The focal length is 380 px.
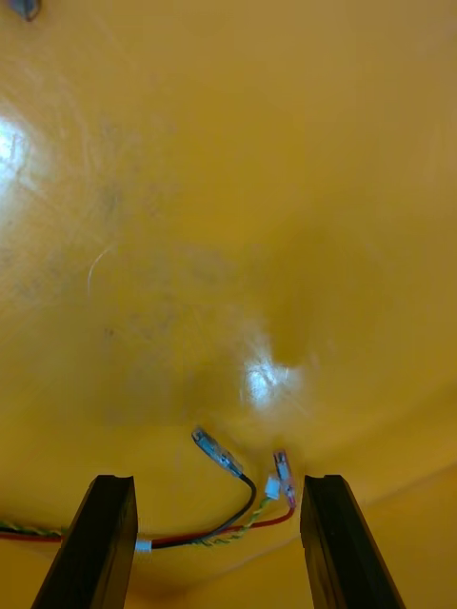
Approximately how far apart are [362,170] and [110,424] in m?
0.111

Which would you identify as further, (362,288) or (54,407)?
(54,407)

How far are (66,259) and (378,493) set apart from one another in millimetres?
147

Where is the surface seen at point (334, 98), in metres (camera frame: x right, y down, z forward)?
(0.024, -0.044, 0.079)

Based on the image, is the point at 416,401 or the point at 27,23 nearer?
the point at 27,23

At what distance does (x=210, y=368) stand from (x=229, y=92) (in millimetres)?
75

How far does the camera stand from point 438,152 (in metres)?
0.085

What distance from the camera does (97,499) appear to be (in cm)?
9.2

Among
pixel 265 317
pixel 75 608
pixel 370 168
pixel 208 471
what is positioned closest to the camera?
pixel 75 608

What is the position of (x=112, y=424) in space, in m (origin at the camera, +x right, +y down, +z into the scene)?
(-0.037, 0.042, 0.130)

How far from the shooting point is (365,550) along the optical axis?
3.05 inches

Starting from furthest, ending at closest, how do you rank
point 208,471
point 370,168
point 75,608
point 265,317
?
point 208,471
point 265,317
point 370,168
point 75,608

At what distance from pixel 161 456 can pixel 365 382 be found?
7.8 cm

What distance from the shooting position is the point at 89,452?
138 mm

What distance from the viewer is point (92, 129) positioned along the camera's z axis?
82 mm

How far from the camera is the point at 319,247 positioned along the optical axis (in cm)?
9.6

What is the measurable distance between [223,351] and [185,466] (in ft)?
0.188

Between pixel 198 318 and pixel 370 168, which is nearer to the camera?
pixel 370 168

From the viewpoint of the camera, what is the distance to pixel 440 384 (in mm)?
122

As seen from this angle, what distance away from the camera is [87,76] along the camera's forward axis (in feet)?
0.251

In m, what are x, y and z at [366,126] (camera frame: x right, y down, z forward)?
(0.032, -0.039, 0.082)

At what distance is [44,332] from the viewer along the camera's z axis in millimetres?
109
